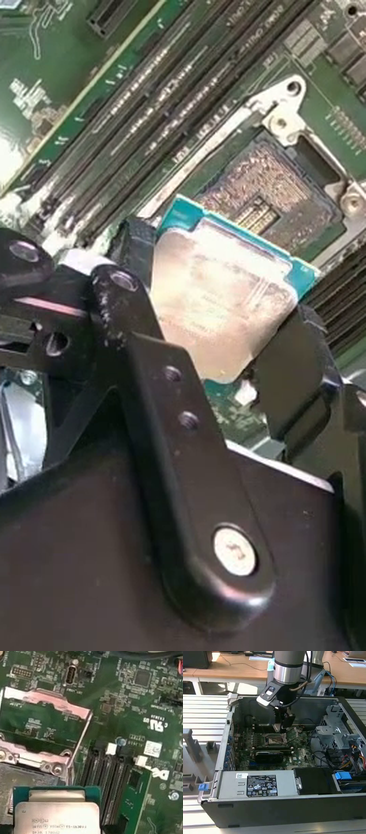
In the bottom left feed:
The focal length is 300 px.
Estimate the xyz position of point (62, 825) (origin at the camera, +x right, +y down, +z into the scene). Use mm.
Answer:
(-15, 41, 154)

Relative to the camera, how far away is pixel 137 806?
22.7cm

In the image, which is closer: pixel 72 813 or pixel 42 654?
pixel 72 813

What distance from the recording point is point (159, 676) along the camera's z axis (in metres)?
0.251

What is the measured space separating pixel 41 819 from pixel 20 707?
10.9 cm

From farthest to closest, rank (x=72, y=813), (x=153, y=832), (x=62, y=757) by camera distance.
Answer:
(x=153, y=832), (x=62, y=757), (x=72, y=813)

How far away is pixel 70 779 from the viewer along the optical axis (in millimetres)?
241

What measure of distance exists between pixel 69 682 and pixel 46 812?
10.8 cm

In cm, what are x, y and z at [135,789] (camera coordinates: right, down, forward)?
(3.2, 3.4, 23.3)

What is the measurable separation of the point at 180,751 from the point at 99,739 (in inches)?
2.63

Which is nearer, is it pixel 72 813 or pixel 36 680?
pixel 72 813

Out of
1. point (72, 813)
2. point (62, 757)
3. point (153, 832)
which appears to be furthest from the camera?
point (153, 832)

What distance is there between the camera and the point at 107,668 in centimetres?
24.3

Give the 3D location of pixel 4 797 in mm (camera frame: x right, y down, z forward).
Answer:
(-68, 43, 235)

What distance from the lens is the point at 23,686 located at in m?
0.233

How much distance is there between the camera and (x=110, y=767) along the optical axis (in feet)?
0.814

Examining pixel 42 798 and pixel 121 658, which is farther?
pixel 121 658

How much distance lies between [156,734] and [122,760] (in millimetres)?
39

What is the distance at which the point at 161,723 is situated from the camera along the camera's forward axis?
10.05 inches

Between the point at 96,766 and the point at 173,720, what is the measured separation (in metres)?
0.073

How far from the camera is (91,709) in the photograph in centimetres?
24.4

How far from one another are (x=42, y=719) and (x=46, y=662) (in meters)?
0.045

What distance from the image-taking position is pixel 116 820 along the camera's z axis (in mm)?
246
